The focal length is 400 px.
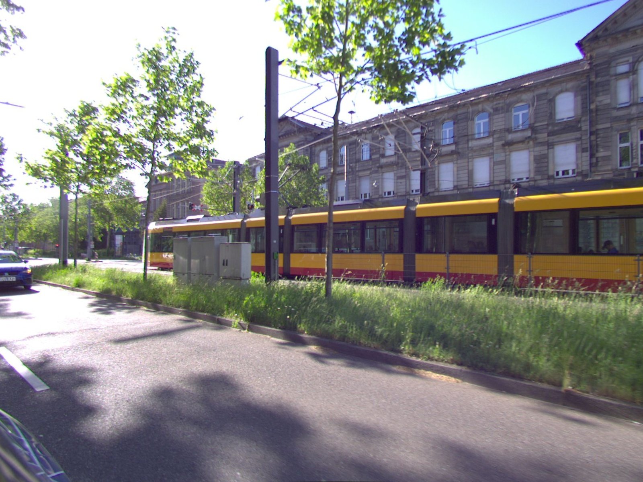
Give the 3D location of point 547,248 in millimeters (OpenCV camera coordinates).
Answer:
(6618, 213, 11407)

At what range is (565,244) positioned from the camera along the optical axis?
1105 cm

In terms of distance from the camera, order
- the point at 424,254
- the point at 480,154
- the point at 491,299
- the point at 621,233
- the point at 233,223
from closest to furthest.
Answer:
1. the point at 491,299
2. the point at 621,233
3. the point at 424,254
4. the point at 233,223
5. the point at 480,154

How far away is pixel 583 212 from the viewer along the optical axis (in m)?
12.9

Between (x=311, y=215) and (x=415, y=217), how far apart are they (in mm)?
4542

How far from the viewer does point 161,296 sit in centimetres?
980

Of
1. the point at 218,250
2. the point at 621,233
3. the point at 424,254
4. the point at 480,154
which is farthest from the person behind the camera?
the point at 480,154

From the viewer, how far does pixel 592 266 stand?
34.7 ft

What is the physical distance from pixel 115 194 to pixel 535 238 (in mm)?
75453

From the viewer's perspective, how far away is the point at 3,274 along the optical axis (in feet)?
50.7

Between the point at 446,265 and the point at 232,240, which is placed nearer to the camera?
the point at 232,240

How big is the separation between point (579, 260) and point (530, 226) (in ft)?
5.35

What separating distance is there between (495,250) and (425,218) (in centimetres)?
273

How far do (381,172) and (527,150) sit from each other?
1547 centimetres

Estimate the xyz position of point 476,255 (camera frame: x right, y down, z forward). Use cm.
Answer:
(505, 46, 1277)

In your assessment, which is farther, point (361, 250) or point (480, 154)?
point (480, 154)

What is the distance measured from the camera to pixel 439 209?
13.7 meters

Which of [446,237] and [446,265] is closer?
[446,265]

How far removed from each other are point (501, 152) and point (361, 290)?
3170 centimetres

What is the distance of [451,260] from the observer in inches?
526

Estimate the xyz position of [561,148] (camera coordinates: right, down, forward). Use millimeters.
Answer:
(19726, -7369, 31945)

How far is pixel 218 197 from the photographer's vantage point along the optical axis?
50702mm

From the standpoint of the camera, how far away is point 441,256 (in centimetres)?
1359
